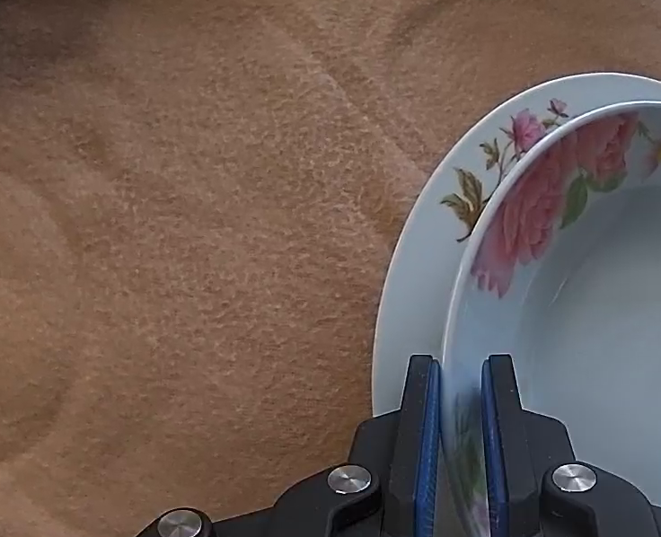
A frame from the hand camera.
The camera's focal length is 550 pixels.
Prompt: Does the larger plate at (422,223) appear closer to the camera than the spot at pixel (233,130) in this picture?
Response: Yes.

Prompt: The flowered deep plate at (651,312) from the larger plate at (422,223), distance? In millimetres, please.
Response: 88 millimetres.

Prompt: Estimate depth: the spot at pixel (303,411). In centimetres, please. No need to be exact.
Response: 15 centimetres.

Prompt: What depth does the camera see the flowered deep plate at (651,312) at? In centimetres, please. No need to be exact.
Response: 16 centimetres.

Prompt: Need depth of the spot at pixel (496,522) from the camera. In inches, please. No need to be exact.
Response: 3 inches.

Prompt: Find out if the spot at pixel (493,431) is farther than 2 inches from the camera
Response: Yes.

